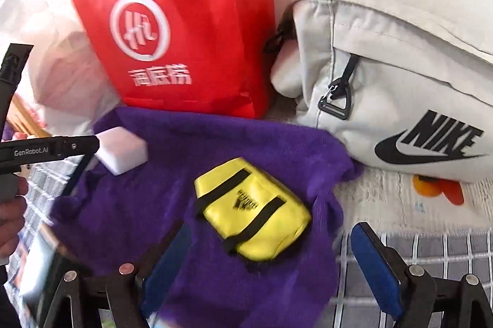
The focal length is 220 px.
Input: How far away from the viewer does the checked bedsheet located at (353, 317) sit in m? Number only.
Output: 0.148
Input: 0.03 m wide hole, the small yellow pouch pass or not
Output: Nope.
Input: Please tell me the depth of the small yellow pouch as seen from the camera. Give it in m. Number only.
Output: 0.190
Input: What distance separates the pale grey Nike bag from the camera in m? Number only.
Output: 0.157
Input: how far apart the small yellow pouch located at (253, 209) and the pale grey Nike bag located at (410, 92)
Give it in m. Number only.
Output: 0.173
